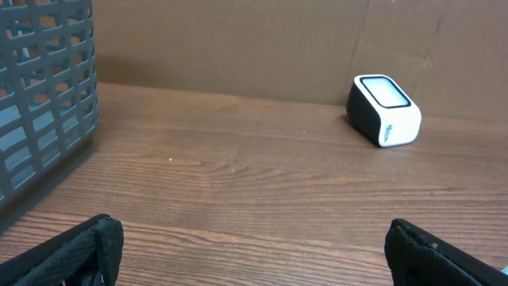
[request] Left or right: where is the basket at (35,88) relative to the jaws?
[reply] Left.
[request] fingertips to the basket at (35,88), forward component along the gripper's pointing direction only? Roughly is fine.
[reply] 18 cm.
